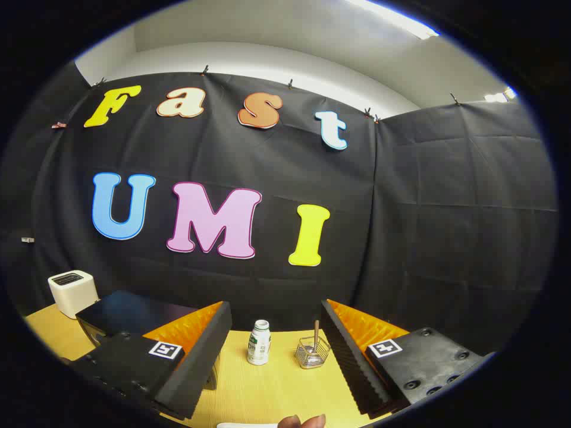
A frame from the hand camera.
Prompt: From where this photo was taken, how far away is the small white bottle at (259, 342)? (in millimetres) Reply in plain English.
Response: That's 394 mm.

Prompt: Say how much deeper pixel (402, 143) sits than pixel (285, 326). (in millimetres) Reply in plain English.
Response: My estimate is 119 mm.

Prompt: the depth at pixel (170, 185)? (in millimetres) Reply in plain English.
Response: Somewhere near 671 mm.

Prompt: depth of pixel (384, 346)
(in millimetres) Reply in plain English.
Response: I'd say 59 mm.

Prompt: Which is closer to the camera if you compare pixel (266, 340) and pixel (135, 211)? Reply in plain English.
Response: Going with pixel (266, 340).

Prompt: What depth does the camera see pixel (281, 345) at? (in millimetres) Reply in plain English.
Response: Its depth is about 549 mm.

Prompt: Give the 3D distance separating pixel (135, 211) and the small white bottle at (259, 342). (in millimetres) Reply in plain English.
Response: Around 705 mm.

